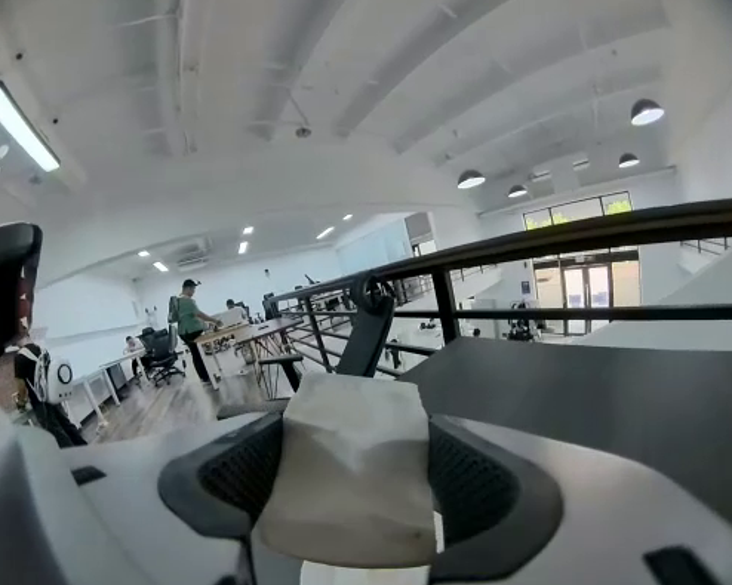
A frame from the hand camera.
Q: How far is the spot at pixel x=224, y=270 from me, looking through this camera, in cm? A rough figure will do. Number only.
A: 666
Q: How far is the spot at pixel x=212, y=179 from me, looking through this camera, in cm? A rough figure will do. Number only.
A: 286
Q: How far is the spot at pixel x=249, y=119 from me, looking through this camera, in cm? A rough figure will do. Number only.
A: 273
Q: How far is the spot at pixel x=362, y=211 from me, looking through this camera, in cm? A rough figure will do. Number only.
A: 462
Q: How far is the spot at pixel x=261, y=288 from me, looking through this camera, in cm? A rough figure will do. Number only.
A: 698
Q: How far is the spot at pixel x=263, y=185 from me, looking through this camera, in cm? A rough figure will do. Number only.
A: 331
